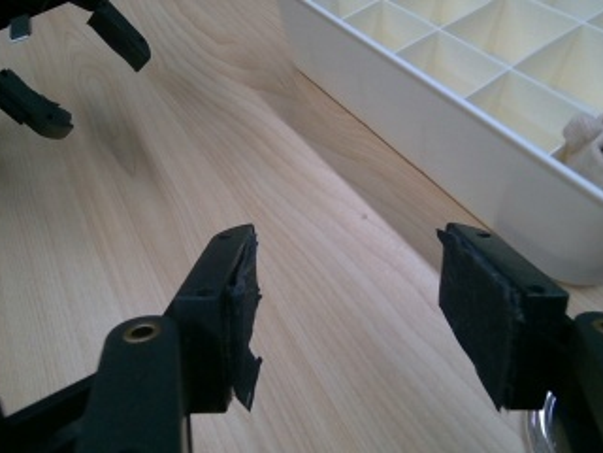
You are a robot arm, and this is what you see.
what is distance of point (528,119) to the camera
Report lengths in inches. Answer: 9.4
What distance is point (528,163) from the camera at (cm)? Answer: 16.7
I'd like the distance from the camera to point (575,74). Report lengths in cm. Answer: 26.3
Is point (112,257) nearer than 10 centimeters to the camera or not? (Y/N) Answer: N.
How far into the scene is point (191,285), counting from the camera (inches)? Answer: 3.0
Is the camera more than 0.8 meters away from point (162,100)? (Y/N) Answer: N.
